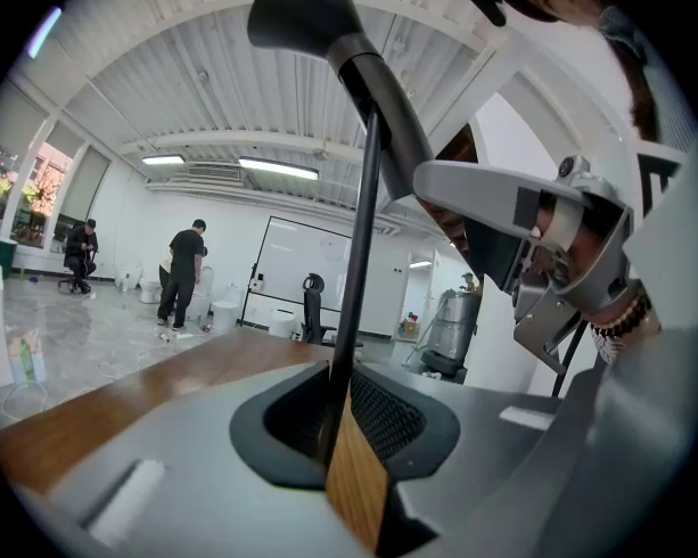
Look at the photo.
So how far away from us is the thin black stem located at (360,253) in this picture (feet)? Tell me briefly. About 0.3 ft from the camera.
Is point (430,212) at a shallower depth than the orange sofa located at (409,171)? I'd need a view that shows the orange sofa, and this one doesn't.
